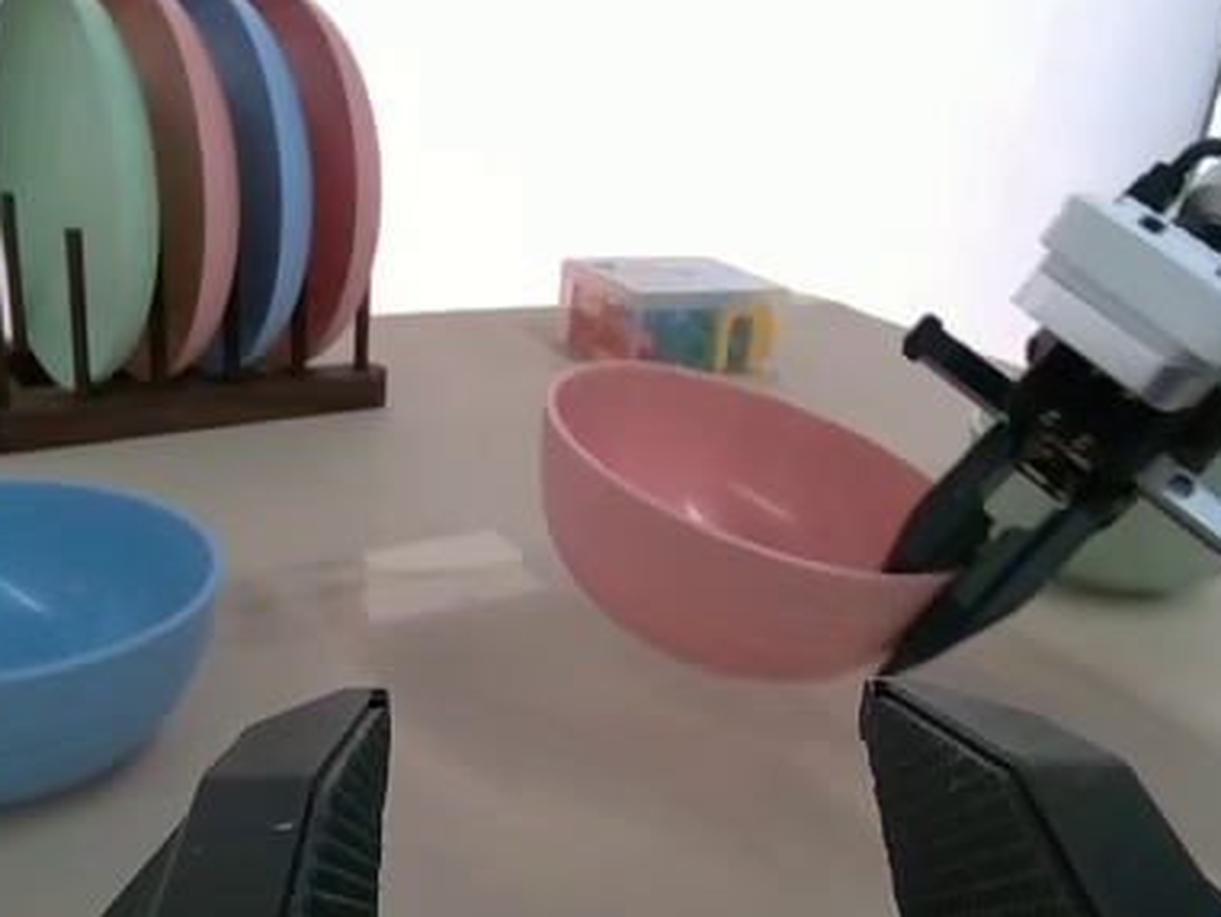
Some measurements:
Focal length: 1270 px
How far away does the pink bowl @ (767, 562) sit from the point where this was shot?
It's roughly 0.348 m from the lens.
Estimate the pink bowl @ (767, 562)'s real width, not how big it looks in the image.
It's about 0.121 m across.
